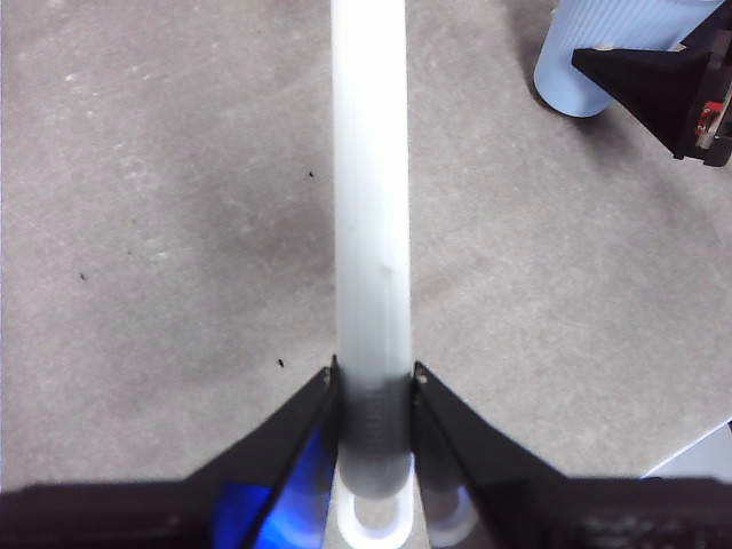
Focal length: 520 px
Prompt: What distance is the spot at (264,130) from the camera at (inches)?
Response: Roughly 13.5 in from the viewpoint.

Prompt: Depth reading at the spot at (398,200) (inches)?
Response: 4.6 in or so.

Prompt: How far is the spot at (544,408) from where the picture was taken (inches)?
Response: I'd say 12.2 in.

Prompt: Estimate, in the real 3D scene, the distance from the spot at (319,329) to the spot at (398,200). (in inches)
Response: About 7.9 in apart.

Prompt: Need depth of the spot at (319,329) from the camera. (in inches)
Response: 12.1 in or so.

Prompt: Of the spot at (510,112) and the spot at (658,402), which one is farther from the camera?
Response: Probably the spot at (510,112).

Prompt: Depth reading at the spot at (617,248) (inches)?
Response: It's roughly 13.6 in from the lens.

